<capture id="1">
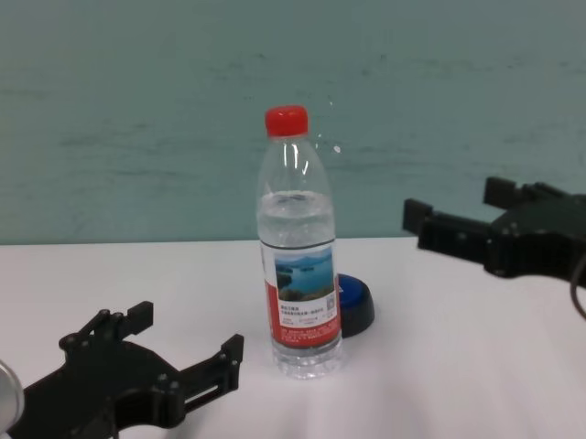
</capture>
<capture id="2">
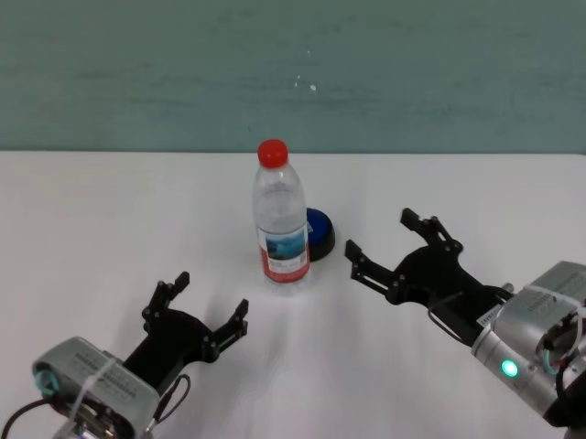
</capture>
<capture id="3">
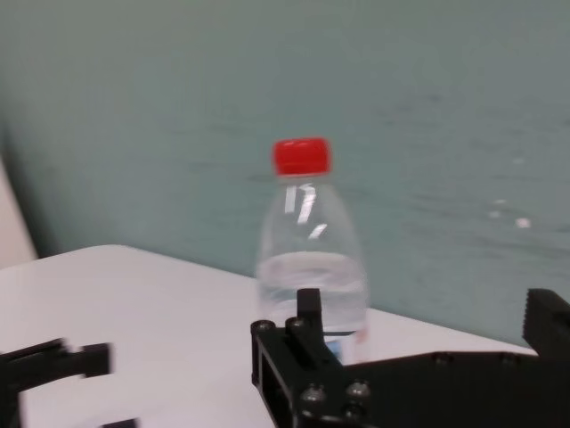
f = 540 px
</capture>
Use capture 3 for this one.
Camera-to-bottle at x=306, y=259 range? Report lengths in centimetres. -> 28.7 centimeters
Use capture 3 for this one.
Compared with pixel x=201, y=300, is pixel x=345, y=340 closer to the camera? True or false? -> true
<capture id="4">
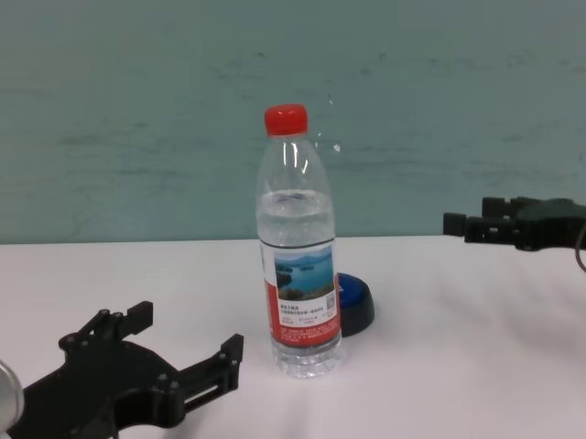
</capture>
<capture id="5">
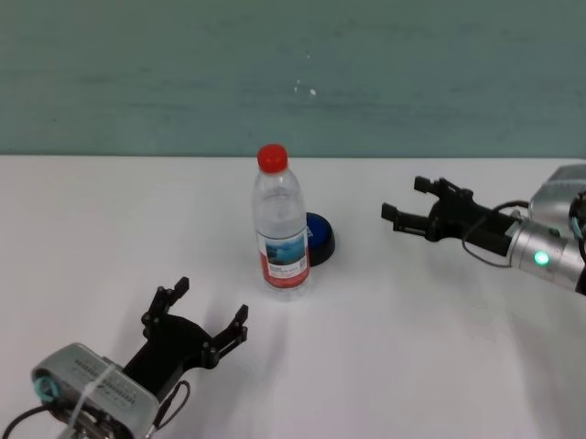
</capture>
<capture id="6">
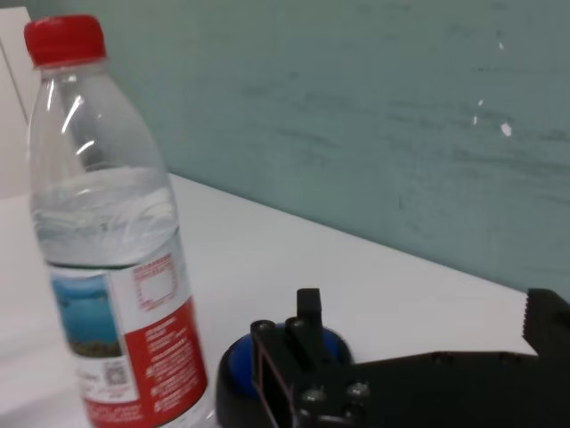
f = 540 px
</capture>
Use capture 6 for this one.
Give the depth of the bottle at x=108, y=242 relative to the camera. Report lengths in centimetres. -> 23.5 centimeters
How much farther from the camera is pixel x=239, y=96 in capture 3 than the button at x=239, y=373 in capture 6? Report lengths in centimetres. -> 40.6 centimeters
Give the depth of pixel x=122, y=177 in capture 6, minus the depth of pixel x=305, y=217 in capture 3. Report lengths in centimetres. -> -5.3 centimeters
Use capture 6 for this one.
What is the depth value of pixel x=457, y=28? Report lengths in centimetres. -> 39.9 centimeters
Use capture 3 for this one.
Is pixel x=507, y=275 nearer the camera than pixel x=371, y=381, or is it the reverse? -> pixel x=371, y=381
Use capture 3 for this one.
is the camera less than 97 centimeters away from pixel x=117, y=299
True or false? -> true
